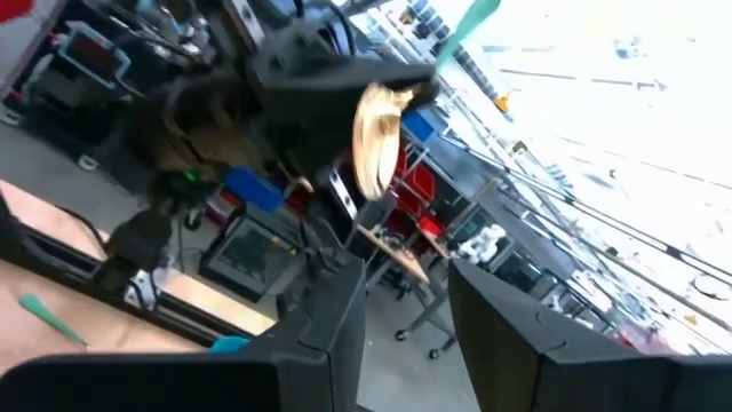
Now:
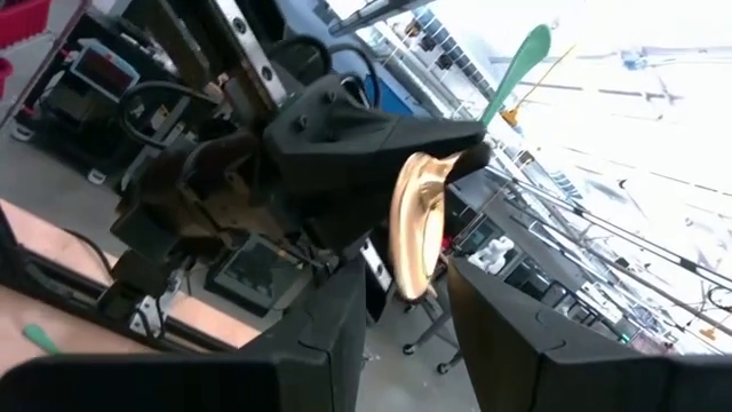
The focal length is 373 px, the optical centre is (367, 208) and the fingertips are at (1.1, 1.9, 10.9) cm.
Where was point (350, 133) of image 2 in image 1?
[322, 71]
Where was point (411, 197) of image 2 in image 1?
[371, 121]
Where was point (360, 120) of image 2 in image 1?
[330, 61]
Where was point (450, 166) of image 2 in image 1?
[406, 101]
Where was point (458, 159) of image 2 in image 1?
[413, 96]
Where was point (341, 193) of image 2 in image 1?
[314, 125]
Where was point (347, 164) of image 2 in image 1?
[319, 97]
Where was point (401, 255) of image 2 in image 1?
[364, 168]
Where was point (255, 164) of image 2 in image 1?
[237, 100]
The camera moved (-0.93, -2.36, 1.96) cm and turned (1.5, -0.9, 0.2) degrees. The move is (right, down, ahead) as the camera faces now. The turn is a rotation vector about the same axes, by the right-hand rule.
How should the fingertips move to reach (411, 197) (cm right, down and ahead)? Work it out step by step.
Same point in image 1: (371, 121)
Lens distortion: small
With the camera's turn undone = (371, 121) rotated by (-1.5, 0.9, -0.2) degrees = (377, 131)
Parallax in y = 131 − 197 = -66 px
Pixels from centre = 131 − 208 = -77 px
Depth = (focal length × move down − pixels from centre × move ahead) ÷ parallax = (373 × (-2.36) − (-77) × 1.96) ÷ (-66) = (-880.28 − (-150.92)) ÷ (-66) = -729.36 ÷ (-66) = 11.1 cm
Right of the camera = (x − centre x) × depth ÷ focal length = (411 − 367) × 11.1 ÷ 373 = 1.3 cm
Down from the camera = (y − centre y) × depth ÷ focal length = (197 − 208) × 11.1 ÷ 373 = -0.3 cm
Offset = (right, down, depth) − fingertips = (1.3, -0.3, 11.1) − (1.1, 1.9, 10.9) = (0.2, -2.2, 0.2) cm
Between the fingers? no
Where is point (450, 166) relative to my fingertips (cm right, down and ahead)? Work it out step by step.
Same point in image 1: (406, 101)
Lens distortion: small
With the camera's turn undone = (406, 101) rotated by (-1.5, 0.9, -0.2) degrees = (411, 111)
Parallax in y = 111 − 166 = -55 px
Pixels from centre = 111 − 208 = -97 px
Depth = (focal length × move down − pixels from centre × move ahead) ÷ parallax = (373 × (-2.36) − (-97) × 1.96) ÷ (-55) = (-880.28 − (-190.12)) ÷ (-55) = -690.16 ÷ (-55) = 12.5 cm
Right of the camera = (x − centre x) × depth ÷ focal length = (450 − 367) × 12.5 ÷ 373 = 2.8 cm
Down from the camera = (y − centre y) × depth ÷ focal length = (166 − 208) × 12.5 ÷ 373 = -1.4 cm
Offset = (right, down, depth) − fingertips = (2.8, -1.4, 12.5) − (1.1, 1.9, 10.9) = (1.7, -3.3, 1.6) cm
Between the fingers? no
